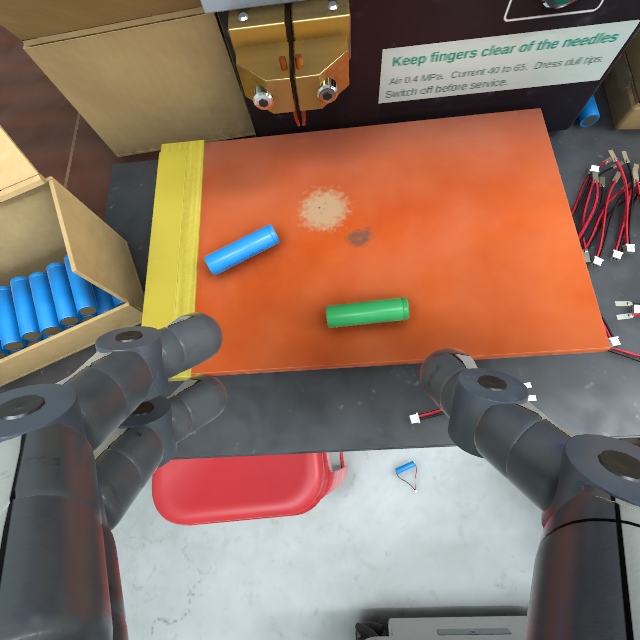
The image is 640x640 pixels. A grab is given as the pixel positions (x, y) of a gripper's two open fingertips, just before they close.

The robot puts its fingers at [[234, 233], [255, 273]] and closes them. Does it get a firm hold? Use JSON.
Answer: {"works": true}

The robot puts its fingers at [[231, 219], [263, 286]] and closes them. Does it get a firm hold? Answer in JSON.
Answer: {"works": true}

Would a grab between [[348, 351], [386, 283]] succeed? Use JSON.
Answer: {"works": true}

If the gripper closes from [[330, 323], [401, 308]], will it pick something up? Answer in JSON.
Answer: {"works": false, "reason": "too_narrow"}

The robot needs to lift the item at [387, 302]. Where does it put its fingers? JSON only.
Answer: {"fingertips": [[363, 288], [369, 343]]}

